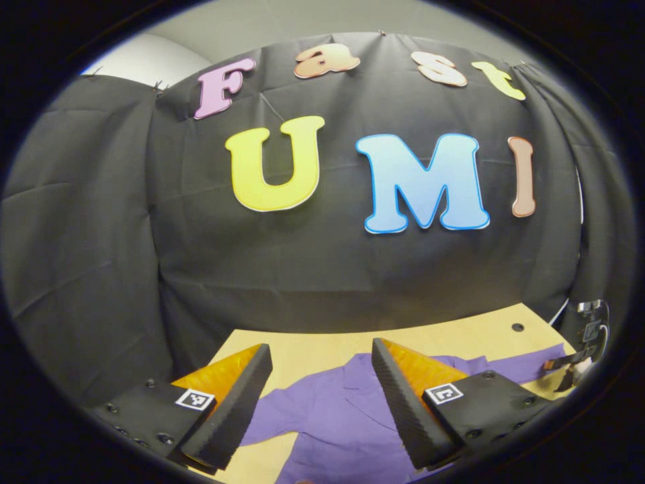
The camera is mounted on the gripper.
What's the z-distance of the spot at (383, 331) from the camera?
Approximately 68.4 cm.
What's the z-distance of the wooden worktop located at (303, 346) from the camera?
Approximately 63.1 cm.
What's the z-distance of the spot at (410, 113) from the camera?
Approximately 57.3 cm.
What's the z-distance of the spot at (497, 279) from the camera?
Approximately 61.3 cm.
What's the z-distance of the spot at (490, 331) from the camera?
Approximately 53.0 cm.
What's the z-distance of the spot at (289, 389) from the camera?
Approximately 42.5 cm.
